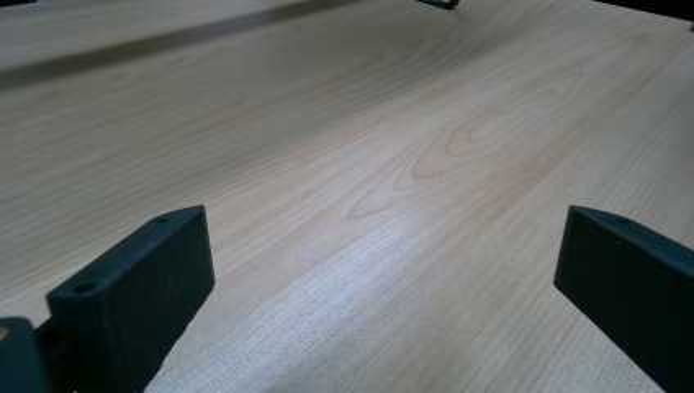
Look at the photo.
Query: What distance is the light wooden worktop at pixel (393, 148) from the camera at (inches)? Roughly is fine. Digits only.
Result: 12
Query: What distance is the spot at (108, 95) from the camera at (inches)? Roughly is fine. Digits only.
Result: 14
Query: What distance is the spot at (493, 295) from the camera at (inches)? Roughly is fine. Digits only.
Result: 8
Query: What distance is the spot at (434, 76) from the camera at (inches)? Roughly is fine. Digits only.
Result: 16
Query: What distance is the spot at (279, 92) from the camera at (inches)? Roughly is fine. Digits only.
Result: 14
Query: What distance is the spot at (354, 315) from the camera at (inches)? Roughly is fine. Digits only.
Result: 7
